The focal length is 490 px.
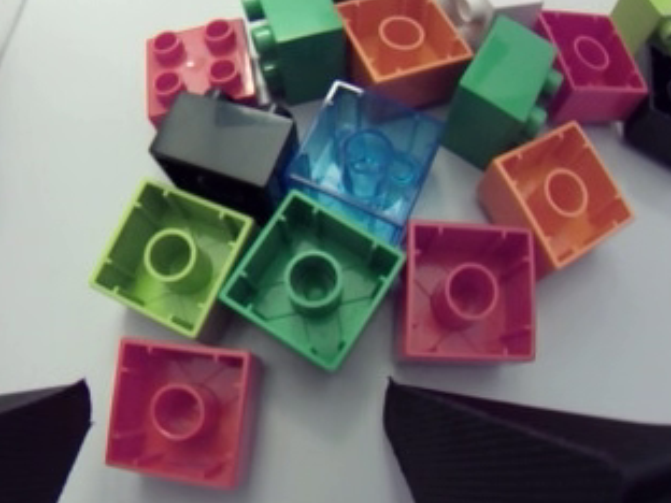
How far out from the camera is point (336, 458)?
11.9cm

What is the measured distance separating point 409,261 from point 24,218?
4.82 inches

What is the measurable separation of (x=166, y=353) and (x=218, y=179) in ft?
0.14

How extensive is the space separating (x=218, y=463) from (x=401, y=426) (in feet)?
0.14

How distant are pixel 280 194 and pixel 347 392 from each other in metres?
0.05

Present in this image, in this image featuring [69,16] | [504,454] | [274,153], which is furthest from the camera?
[69,16]

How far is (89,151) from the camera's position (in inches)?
5.66

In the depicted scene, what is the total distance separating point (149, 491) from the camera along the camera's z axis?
115mm

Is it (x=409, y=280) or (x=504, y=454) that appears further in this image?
(x=409, y=280)

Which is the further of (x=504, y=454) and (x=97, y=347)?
(x=97, y=347)

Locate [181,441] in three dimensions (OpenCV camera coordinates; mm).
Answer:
(-33, 43, 99)

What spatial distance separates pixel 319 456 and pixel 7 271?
0.372ft

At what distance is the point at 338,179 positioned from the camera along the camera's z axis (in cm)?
12.5

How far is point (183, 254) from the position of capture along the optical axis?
0.12 m

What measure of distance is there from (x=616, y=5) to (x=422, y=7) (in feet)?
0.28

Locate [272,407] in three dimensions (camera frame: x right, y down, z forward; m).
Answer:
(-0.016, 0.041, 0.123)

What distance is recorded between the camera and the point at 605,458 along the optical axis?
49mm

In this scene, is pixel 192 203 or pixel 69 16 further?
pixel 69 16

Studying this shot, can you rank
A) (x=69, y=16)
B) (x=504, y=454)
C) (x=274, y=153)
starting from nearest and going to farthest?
(x=504, y=454) → (x=274, y=153) → (x=69, y=16)

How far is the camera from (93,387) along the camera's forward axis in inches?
4.82

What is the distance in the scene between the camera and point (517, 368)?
125 mm

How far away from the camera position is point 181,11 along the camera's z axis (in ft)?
0.53

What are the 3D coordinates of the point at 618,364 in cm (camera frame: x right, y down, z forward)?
(8.6, 3.2, 12.5)
